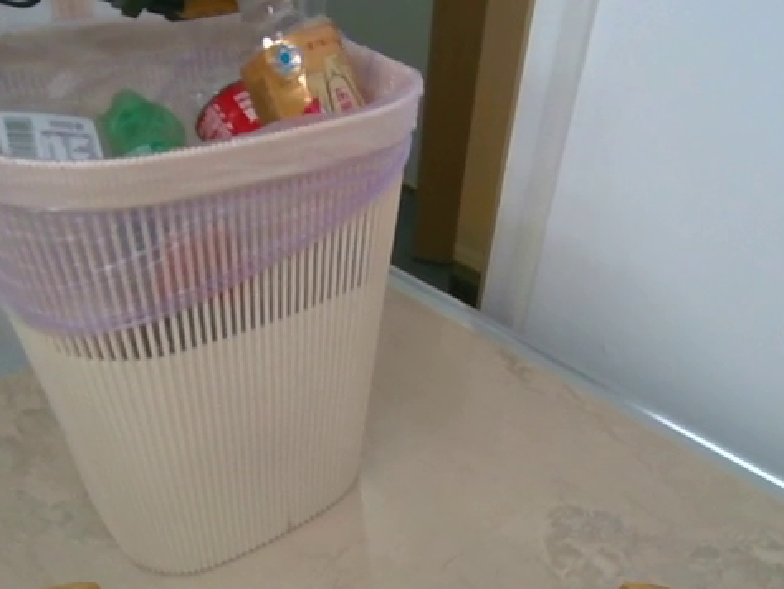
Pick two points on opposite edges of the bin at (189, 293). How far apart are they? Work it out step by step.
True size ~ 21.9 cm
Edge pixels: (18, 333), (408, 149)
Size in pixels = sqrt((408 - 18)**2 + (333 - 149)**2) = 431 px
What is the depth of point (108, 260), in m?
0.274
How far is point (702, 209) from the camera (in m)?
0.570
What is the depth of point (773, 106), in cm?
50.1
